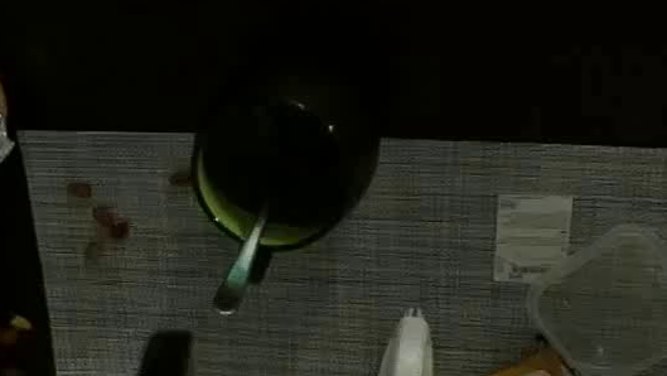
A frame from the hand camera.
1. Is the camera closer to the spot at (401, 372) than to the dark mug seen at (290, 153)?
no
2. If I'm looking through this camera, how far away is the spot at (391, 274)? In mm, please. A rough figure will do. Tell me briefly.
Roughly 627 mm from the viewpoint.
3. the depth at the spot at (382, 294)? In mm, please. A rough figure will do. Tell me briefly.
It's roughly 633 mm from the lens.
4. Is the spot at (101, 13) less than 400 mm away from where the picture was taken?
no
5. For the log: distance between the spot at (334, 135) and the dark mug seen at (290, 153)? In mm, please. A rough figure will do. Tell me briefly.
It comes to 31 mm.
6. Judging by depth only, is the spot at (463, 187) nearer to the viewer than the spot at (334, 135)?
no
